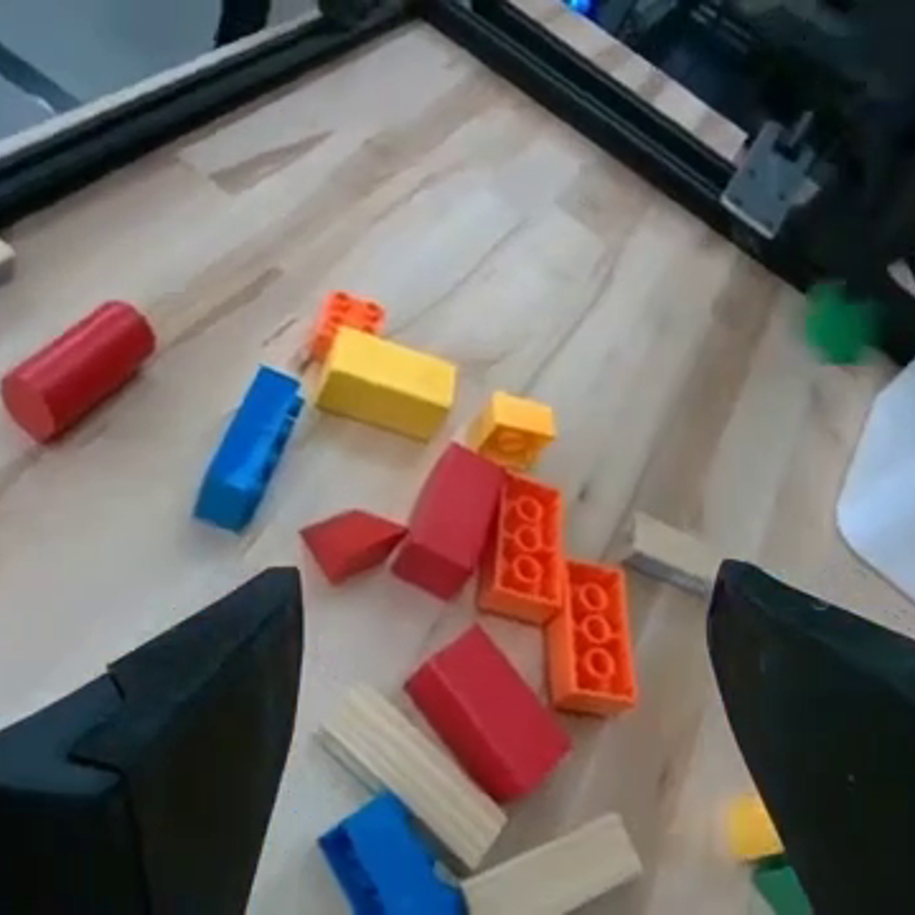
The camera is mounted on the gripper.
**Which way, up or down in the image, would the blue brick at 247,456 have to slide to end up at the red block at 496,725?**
down

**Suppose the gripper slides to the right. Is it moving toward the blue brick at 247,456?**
nope

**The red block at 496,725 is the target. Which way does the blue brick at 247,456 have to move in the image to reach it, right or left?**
right

